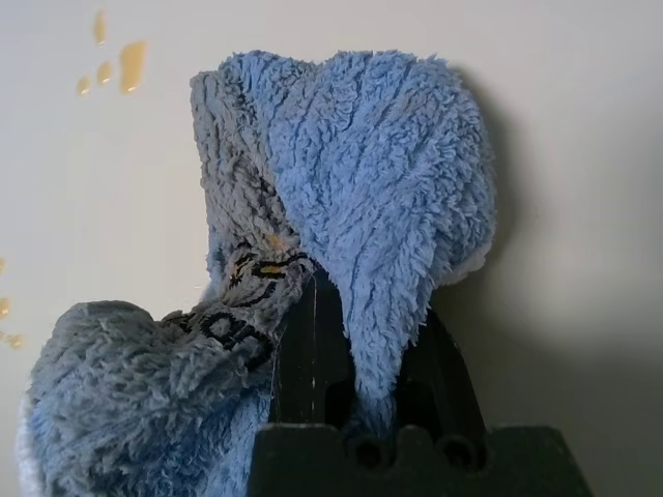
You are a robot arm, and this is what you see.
The surface at (453, 169) is how far from the camera? A rough figure will do.
About 0.09 metres.
Estimate how far from the lens the surface at (544, 58) is. A rough figure will do.
About 0.11 metres.
Distance of the surface at (656, 371) relative to the surface at (432, 30)? A rough figure will do.
About 0.11 metres.
Compute the depth of the surface at (526, 210) in camera coordinates. A rough figure will do.
About 0.11 metres.
